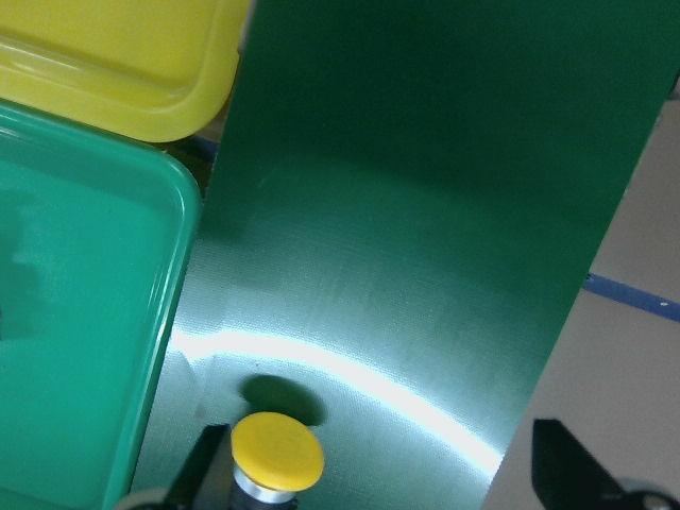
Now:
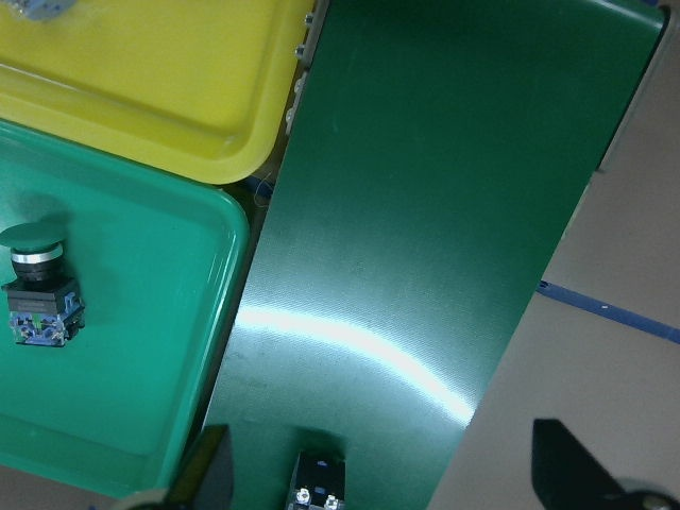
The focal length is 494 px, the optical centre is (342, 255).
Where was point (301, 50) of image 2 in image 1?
out of view
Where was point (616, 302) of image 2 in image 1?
[677, 298]
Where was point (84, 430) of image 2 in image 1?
[3, 477]
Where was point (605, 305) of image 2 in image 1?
[663, 301]
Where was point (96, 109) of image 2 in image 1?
[4, 51]
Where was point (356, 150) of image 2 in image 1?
[337, 71]
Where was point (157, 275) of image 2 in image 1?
[91, 273]
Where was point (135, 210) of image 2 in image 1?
[61, 188]
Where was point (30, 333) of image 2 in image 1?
out of view
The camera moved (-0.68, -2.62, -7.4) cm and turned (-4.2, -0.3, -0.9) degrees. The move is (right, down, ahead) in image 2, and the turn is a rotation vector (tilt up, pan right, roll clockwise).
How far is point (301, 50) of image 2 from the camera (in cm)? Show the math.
In image 1: out of view, so can't triangulate
Estimated depth ≈ 23.9 cm
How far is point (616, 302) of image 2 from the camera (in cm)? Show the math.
In image 1: (677, 298)
Lens distortion: small
Corrected for the turn = (677, 298) rotated by (4.2, 0.3, 0.9) degrees = (679, 267)
Parallax in x = 679 - 616 = 63 px
Pixels from centre = 679 - 342 = 337 px
Depth = (focal length · move right - pixels from centre · move ahead) / parallax = (494 · (-0.68) - 337 · (-7.4)) / 63 = (-335.92 - (-2493.8)) / 63 = 2157.88 / 63 = 34.3 cm
